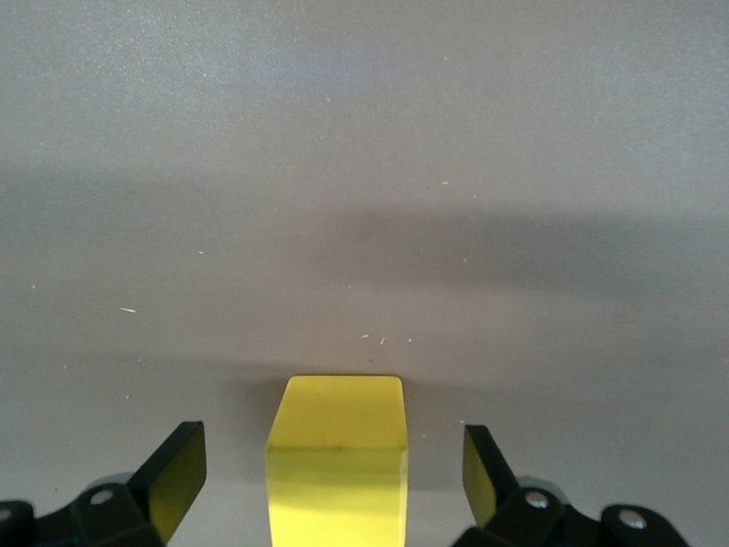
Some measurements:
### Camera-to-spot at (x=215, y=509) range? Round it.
The depth is 22cm.

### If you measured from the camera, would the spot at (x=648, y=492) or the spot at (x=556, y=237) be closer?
That's the spot at (x=556, y=237).

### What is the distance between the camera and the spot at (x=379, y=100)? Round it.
Estimated at 16cm.

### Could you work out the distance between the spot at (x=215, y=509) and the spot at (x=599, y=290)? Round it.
About 21cm.

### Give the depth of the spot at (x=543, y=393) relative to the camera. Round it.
Close to 20cm.

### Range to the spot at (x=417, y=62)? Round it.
Somewhere near 16cm.

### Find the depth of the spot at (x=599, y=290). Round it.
About 18cm from the camera.

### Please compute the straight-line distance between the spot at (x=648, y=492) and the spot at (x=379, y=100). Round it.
~22cm

